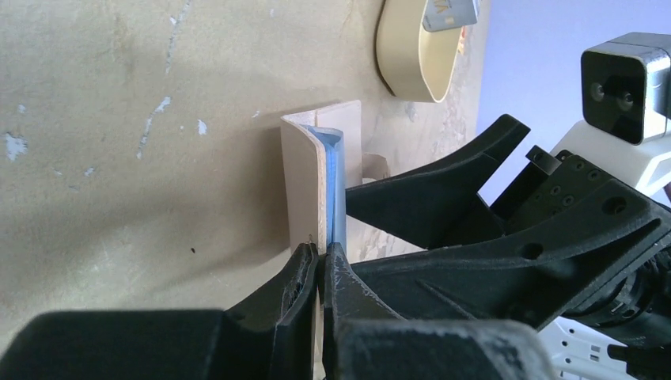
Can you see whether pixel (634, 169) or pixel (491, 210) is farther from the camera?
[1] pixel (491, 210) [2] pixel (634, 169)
1
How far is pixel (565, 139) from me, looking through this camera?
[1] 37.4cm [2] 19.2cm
2
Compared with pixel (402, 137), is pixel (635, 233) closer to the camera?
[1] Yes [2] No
1
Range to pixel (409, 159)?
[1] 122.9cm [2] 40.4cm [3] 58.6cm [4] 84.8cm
2
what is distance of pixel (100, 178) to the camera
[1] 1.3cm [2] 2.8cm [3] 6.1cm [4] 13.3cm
4
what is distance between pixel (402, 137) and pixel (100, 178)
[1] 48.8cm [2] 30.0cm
2
